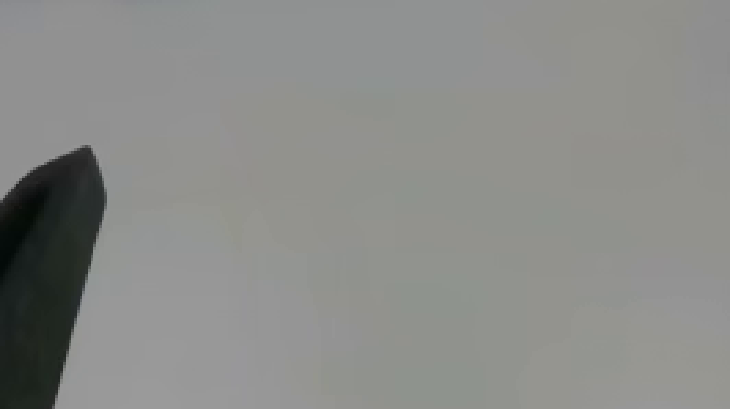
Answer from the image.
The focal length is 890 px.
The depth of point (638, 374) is 10.7 inches.
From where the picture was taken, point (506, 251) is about 12.4 inches away.
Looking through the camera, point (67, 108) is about 15.3 inches away.
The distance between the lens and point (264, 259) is 12.4 inches.
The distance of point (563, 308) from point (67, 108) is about 9.1 inches.
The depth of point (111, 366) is 11.2 inches.
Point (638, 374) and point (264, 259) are 5.2 inches apart.
